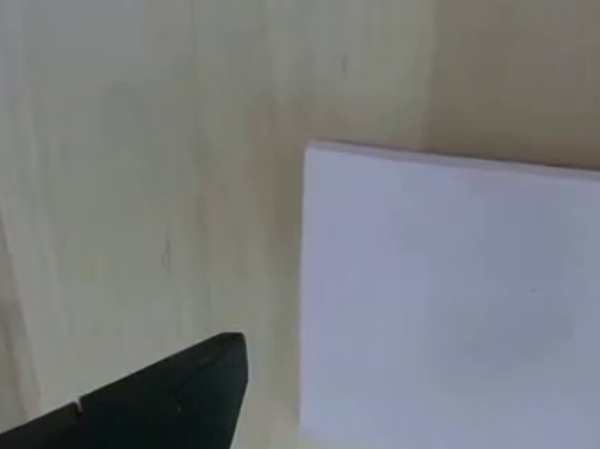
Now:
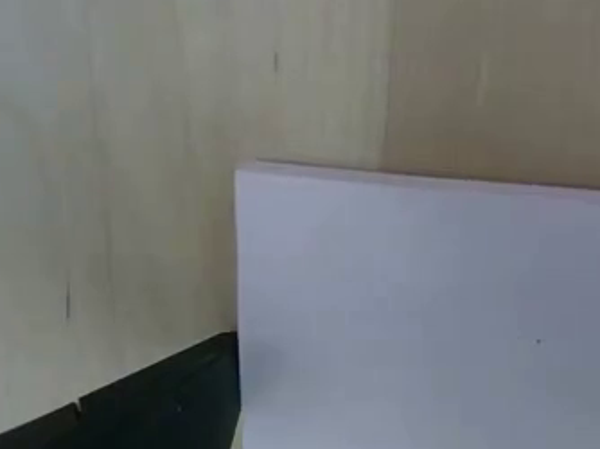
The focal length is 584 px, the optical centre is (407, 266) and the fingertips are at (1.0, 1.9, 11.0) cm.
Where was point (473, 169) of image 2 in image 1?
[498, 147]
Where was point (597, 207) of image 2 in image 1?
[590, 187]
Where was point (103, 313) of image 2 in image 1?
[195, 266]
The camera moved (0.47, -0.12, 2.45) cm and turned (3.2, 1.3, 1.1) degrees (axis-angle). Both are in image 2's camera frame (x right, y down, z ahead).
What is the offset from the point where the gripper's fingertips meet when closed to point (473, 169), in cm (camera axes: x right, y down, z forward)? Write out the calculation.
Same point in image 1: (498, 147)
Lens distortion: small, but there's too little parallax to triangulate reliably
Estimated depth ~ 9.5 cm
Right of the camera = (x - centre x) * depth / focal length = (473 - 407) * 9.5 / 584 = 1.1 cm
Down from the camera = (y - centre y) * depth / focal length = (169 - 266) * 9.5 / 584 = -1.6 cm
From the fingertips = (right, down, depth) - fingertips = (1.1, -1.6, 9.5) - (1.0, 1.9, 11.0) = (0.1, -3.5, -1.5) cm
Would closing now pinch that exact spot? no
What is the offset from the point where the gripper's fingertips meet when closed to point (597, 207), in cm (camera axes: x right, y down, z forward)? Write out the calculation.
Same point in image 1: (590, 187)
Lens distortion: small, but there's too little parallax to triangulate reliably
Estimated depth ~ 9.0 cm
Right of the camera = (x - centre x) * depth / focal length = (597 - 407) * 9.0 / 584 = 2.9 cm
Down from the camera = (y - centre y) * depth / focal length = (207 - 266) * 9.0 / 584 = -0.9 cm
From the fingertips = (right, down, depth) - fingertips = (2.9, -0.9, 9.0) - (1.0, 1.9, 11.0) = (1.9, -2.8, -2.0) cm
Would closing now pinch that exact spot? no
